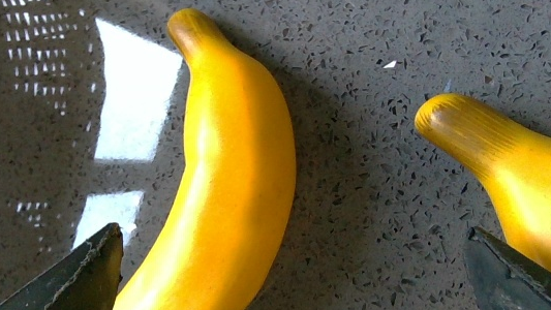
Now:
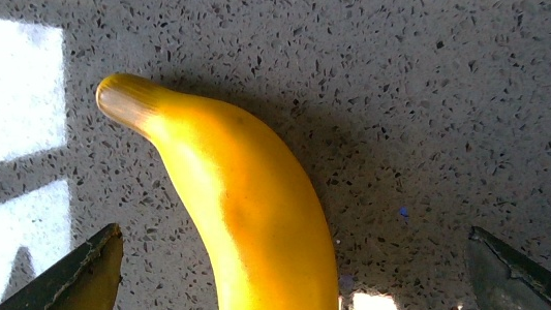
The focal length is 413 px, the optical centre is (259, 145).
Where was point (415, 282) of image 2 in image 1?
out of view
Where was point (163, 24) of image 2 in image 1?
[505, 54]
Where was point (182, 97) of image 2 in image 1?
[549, 138]
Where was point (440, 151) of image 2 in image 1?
out of view
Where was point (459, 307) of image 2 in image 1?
out of view
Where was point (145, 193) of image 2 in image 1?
[416, 236]
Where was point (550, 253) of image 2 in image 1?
out of view
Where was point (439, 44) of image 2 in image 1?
out of view
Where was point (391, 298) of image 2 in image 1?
out of view
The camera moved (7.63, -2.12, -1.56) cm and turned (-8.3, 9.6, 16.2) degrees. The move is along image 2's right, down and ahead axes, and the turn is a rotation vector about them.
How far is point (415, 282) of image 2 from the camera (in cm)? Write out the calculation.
In image 1: out of view, so can't triangulate
Estimated depth ≈ 14.8 cm
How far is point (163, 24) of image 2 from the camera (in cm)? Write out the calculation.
In image 1: (505, 54)
Lens distortion: small
Without the rotation = (505, 54) rotated by (8.3, -9.6, -16.2) degrees = (388, -56)
Parallax in x = 388 - 163 = 225 px
Pixels from centre = 388 - 259 = 129 px
Depth = (focal length · move right - pixels from centre · move ahead) / parallax = (413 · 7.63 - 129 · (-1.56)) / 225 = (3151.19 - (-201.24)) / 225 = 3352.43 / 225 = 14.9 cm
